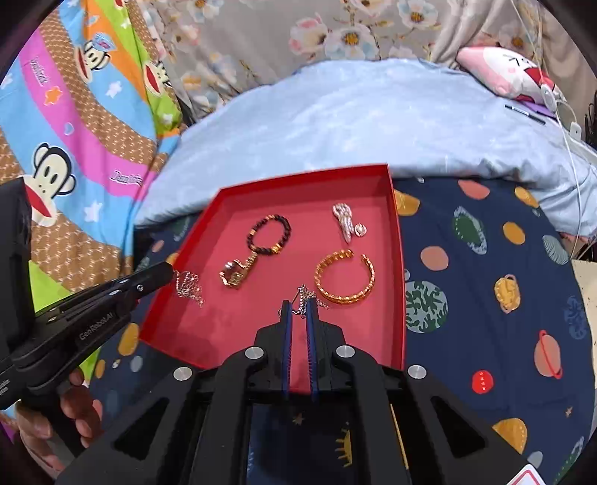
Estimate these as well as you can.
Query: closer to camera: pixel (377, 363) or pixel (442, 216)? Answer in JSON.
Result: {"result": "pixel (377, 363)"}
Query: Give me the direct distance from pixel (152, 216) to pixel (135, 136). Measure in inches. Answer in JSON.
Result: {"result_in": 15.1}
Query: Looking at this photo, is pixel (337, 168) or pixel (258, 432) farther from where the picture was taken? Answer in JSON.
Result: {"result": "pixel (337, 168)"}
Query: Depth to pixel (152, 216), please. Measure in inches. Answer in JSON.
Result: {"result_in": 15.6}
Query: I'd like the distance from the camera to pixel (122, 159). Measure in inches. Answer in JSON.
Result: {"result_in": 19.0}
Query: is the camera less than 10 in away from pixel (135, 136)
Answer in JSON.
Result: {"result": false}
